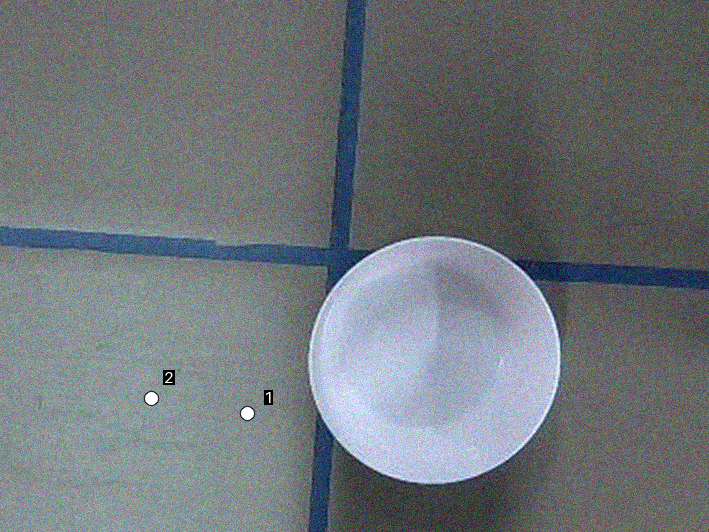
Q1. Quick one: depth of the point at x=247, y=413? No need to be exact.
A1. 48 centimeters

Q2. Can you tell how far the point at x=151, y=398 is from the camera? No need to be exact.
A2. 48 centimeters

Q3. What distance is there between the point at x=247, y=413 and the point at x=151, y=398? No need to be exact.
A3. 5 centimeters

